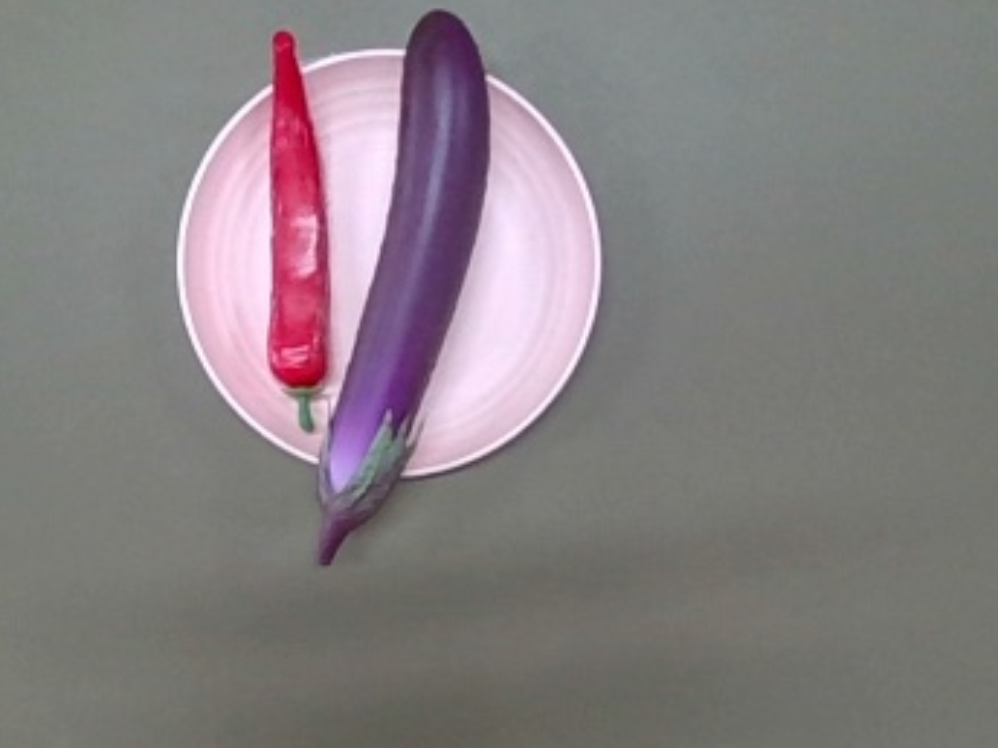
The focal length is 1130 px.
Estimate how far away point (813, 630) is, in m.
0.560
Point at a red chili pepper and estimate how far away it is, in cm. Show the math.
Position in the image: (297, 236)
Edge pixels: (297, 401), (302, 79)
Apparent span = √((302 − 297)² + (401 − 79)²) = 322 px
Physical span ≈ 14.7 cm
Depth = focal length × physical span / apparent span = 1130 × 14.7 / 322 = 51.6 cm
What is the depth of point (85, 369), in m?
0.555
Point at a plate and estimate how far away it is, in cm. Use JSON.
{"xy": [535, 268], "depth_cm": 53.3}
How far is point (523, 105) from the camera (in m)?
0.512
